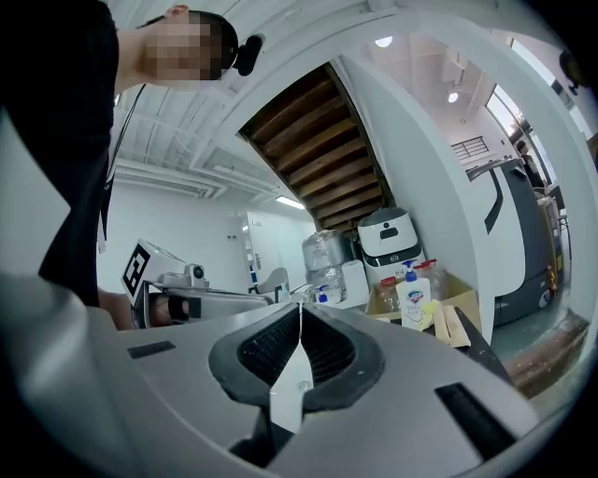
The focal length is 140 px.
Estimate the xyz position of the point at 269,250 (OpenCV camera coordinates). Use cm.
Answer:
(-67.7, 34.7, 302.8)

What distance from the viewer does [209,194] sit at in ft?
7.00

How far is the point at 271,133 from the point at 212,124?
705 mm

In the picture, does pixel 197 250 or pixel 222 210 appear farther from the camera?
pixel 222 210

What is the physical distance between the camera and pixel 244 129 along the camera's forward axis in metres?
1.48

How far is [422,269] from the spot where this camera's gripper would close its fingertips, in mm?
1106

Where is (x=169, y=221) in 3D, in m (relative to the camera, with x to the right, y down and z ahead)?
(-1.982, -0.199, 1.674)

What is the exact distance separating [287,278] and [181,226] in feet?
6.04

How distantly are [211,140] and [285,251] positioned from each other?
2.73 meters

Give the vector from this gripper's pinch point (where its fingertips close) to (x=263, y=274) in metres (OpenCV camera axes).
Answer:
(-0.725, 0.733, 2.540)

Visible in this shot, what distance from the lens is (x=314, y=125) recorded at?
1.40 m

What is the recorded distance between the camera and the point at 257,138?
153.6 cm

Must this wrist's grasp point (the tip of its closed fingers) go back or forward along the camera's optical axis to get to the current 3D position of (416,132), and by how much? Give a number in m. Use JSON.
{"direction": "forward", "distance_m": 0.431}

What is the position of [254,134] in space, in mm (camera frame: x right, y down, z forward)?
(-562, -1228, 1469)

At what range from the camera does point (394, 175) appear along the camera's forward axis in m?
1.44

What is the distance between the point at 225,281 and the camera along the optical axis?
2139mm

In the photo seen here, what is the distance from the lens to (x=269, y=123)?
4.489 feet

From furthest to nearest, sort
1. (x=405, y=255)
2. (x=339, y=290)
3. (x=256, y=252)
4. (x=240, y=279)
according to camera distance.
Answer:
(x=256, y=252) > (x=240, y=279) > (x=339, y=290) > (x=405, y=255)

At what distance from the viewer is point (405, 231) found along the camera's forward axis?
1.08 m

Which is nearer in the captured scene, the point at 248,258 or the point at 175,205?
the point at 175,205

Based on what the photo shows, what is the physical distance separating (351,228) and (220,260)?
2.31 m

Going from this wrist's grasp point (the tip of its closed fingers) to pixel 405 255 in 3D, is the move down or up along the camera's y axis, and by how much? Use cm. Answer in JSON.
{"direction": "down", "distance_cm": 12.5}

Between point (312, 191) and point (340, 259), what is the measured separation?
44.36 inches

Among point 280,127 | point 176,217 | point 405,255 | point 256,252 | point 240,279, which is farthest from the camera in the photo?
point 256,252

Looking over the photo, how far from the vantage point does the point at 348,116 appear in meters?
1.31

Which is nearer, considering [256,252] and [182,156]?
[182,156]

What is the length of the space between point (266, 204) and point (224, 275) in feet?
6.41
